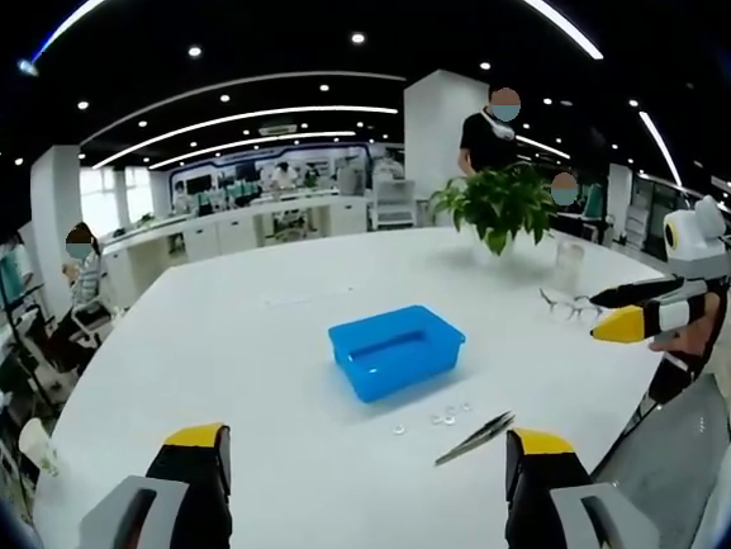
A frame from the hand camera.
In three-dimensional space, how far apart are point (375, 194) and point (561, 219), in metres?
Approximately 1.943 m

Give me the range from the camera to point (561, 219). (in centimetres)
Approximately 151.6 cm

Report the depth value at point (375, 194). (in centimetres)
Approximately 290.1 cm

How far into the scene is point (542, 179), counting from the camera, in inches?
Approximately 24.8 in

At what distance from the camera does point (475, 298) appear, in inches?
Approximately 22.8 in

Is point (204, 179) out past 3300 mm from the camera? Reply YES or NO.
YES

